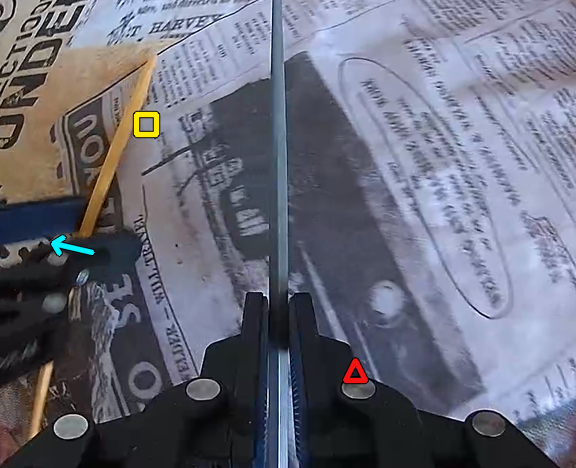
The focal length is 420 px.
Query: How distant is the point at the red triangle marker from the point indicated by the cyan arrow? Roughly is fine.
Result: That's roughly 11 centimeters.
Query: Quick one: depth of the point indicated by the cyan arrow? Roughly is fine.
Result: Estimated at 13 centimeters.
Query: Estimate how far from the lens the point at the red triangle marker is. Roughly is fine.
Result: Roughly 9 centimeters from the viewpoint.
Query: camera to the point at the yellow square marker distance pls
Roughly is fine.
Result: I'd say 20 centimeters.
